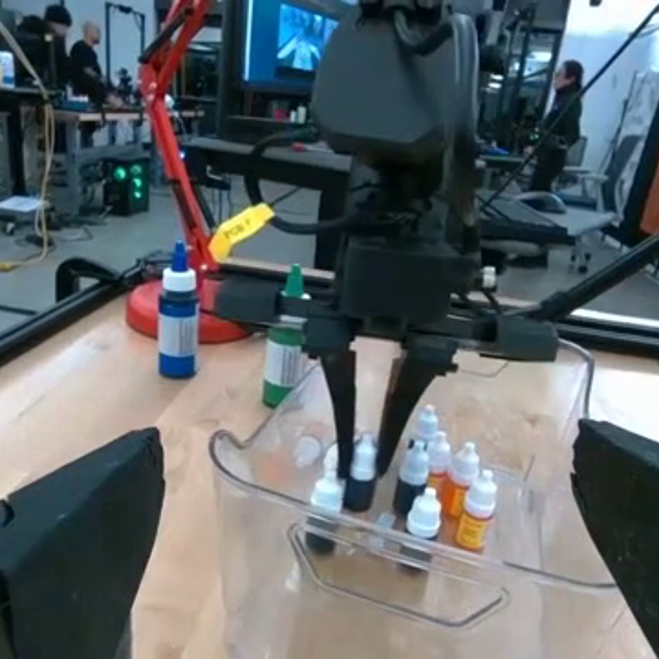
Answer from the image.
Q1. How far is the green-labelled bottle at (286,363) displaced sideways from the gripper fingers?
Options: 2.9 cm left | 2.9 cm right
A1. 2.9 cm left

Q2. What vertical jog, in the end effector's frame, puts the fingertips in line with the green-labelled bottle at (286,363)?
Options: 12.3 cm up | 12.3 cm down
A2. 12.3 cm down

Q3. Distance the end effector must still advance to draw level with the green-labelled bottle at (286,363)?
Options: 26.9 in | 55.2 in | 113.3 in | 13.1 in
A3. 13.1 in

